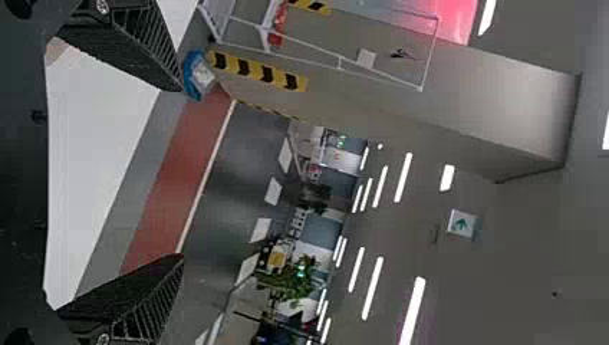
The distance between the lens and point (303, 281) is 29.7 feet.
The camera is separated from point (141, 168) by 6.5 feet.
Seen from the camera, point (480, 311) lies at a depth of 8.5 feet.
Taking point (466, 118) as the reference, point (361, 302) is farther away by 14.8 feet.
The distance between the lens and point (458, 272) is 10.4 feet.
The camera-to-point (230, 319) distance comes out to 21.6 feet.
